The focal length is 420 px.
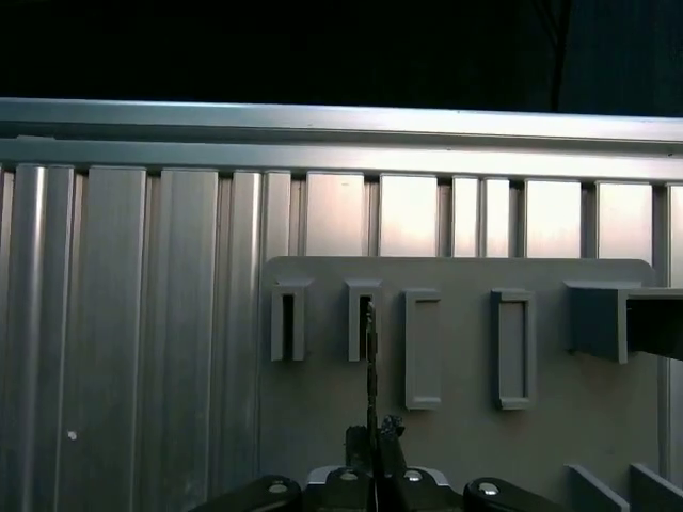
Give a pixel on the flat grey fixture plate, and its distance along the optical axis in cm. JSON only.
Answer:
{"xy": [459, 428], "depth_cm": 21.9}

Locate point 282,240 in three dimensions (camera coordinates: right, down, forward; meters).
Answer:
(-0.031, -0.011, 0.228)

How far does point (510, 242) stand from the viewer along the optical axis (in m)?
0.231

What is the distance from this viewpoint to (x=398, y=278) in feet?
0.724

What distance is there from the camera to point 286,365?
0.221 m

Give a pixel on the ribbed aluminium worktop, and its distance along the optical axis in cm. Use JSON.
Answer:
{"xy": [129, 321], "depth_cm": 22.6}

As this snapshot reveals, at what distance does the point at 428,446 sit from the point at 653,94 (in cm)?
123.9

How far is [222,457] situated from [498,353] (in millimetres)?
155

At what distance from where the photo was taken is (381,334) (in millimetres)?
220

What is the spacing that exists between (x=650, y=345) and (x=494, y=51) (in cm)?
105.0

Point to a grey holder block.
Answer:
[360, 319]

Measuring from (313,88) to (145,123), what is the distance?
897 mm

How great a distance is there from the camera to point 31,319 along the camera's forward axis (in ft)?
0.737

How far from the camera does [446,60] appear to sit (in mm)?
1056

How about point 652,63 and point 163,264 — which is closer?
point 163,264

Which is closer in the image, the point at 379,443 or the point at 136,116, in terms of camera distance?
the point at 379,443

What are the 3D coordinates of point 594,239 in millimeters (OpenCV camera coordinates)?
(140, -12, 230)

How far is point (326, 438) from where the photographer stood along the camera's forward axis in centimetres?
22.0

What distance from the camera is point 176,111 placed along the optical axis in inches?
9.01
